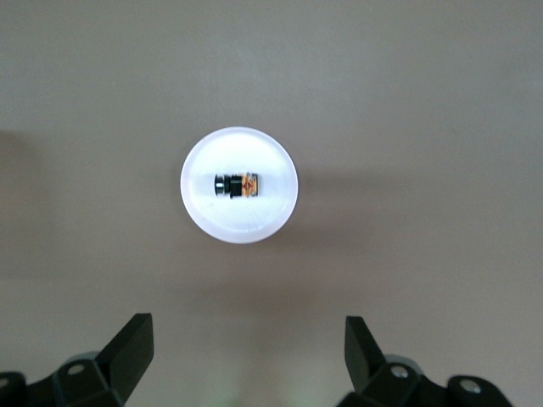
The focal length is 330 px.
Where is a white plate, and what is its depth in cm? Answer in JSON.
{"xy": [232, 150], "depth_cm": 51.8}
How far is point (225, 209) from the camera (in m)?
0.54
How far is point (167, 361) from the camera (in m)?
0.61
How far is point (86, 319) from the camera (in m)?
0.59
